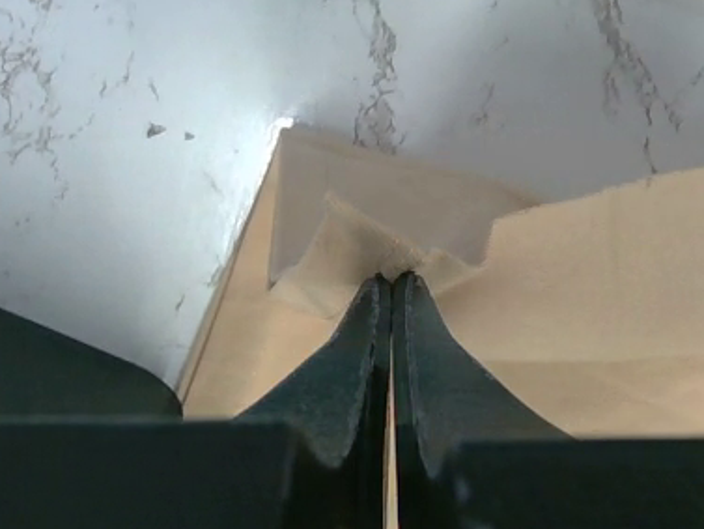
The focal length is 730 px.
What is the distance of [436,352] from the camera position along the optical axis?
0.341 ft

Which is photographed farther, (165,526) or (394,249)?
(394,249)

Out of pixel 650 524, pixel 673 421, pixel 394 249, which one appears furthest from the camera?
pixel 673 421

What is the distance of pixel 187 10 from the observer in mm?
299

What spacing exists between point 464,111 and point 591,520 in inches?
11.02

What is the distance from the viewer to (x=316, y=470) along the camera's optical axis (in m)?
0.04

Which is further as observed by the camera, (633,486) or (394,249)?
(394,249)

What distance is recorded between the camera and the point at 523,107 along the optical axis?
0.973 feet

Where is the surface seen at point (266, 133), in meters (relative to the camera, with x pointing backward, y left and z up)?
(-0.307, 0.036, 0.055)

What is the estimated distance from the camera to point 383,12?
293mm

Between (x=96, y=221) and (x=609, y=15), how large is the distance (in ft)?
0.77

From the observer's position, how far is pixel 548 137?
0.980ft

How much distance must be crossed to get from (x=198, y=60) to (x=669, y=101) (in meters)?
0.20

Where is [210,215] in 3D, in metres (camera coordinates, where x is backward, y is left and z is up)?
(-0.317, 0.060, 0.021)

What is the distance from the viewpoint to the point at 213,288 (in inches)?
12.77

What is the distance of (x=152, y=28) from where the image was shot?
0.988ft

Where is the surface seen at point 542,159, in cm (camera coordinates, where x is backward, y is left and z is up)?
(-30.1, -8.0, 4.4)

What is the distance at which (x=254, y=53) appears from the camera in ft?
0.99

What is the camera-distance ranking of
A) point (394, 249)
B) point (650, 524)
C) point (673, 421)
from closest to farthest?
point (650, 524) < point (394, 249) < point (673, 421)

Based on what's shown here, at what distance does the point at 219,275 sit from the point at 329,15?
12.0 centimetres

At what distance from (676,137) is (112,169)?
239 mm

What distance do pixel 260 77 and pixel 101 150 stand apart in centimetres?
7.5
